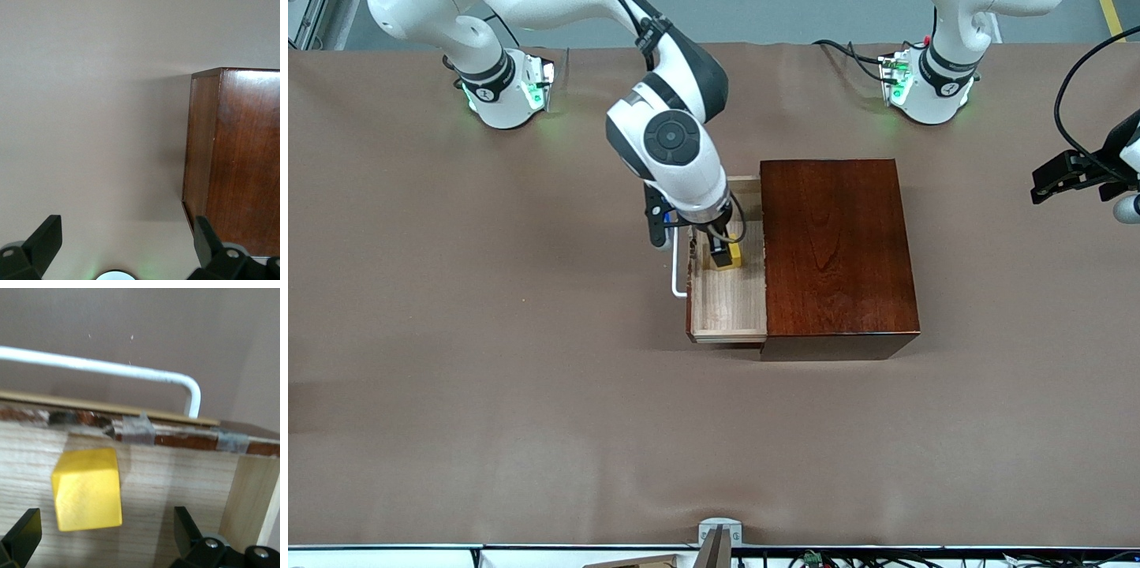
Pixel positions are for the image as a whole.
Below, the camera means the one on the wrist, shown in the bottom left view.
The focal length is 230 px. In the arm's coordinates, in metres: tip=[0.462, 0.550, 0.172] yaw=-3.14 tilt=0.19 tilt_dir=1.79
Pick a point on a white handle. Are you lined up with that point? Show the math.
White handle: pixel (83, 366)
Going straight down, the gripper lands at: (107, 510)
Offset right in the picture: about -0.014 m
Offset up in the picture: about 0.100 m
Picture right, in the arm's axes = (cos(yaw), sin(yaw)) = (cos(-3.14), sin(-3.14)) = (-1.000, -0.002)
Picture up, in the arm's axes = (-sin(yaw), cos(yaw)) = (0.002, -1.000)
Move = offset right * picture right + offset up * picture up = -0.014 * (-1.000, -0.002) + 0.100 * (0.002, -1.000) = (0.014, -0.100) m
Target = tip + move = (0.462, 0.550) + (0.014, -0.100) = (0.476, 0.450) m
Distance to move = sqrt(0.014^2 + (-0.100)^2) = 0.101 m
Lined up (within 0.02 m)? 0.101 >= 0.02, so no
